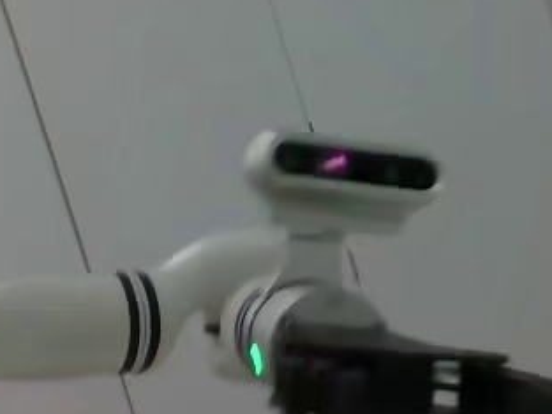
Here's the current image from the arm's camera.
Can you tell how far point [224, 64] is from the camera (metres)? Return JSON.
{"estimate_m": 1.49}
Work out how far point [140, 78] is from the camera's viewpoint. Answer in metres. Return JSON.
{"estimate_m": 1.50}
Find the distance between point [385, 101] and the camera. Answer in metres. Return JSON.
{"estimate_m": 1.47}
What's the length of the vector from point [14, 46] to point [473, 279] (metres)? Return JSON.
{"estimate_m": 0.72}
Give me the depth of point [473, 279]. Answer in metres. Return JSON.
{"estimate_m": 1.47}
